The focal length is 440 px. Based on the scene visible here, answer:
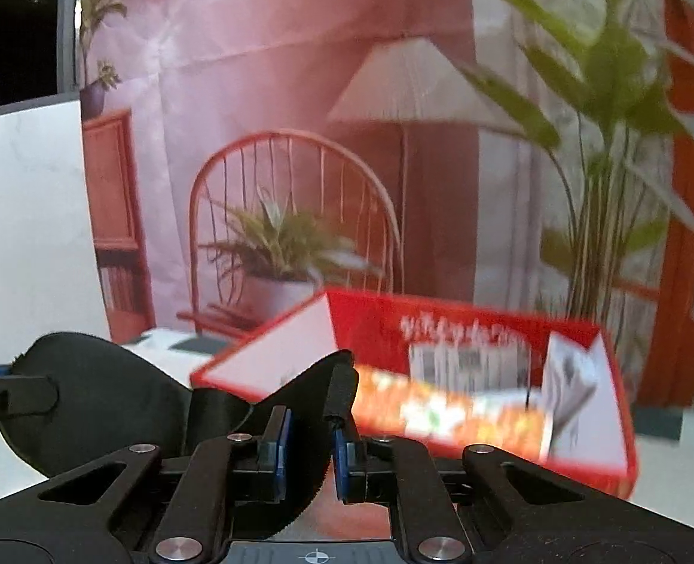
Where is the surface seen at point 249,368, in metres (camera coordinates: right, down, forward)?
(-0.082, 0.073, 0.367)

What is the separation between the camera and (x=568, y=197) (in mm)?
551

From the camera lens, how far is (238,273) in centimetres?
80.8

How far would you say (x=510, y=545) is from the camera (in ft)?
0.175

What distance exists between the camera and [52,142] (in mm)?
994

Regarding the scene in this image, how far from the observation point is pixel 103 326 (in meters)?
1.068

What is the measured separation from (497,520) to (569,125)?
59.2 cm

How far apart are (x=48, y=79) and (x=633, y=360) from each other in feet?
5.401

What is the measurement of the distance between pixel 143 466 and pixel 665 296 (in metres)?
0.664

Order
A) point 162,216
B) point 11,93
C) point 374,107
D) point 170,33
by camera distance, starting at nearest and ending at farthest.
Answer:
point 374,107, point 170,33, point 162,216, point 11,93

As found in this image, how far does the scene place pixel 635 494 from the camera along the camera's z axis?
1.051ft

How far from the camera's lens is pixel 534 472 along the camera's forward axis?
0.251ft

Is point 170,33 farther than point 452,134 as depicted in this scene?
Yes

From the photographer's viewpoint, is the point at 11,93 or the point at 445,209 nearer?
the point at 445,209

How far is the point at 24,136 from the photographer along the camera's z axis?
94.0cm

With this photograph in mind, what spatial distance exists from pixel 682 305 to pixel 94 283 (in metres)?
1.244

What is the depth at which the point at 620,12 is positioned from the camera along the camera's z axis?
438 mm

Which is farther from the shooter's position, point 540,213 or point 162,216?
point 162,216

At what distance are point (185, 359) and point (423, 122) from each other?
19.24 inches

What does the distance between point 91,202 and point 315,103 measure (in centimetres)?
62.4

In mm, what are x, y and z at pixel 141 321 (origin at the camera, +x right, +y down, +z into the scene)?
(-479, 88, 961)

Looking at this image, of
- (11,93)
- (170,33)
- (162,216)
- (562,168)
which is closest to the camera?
(562,168)

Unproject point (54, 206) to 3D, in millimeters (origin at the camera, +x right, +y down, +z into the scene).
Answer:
(-798, -222, 1028)
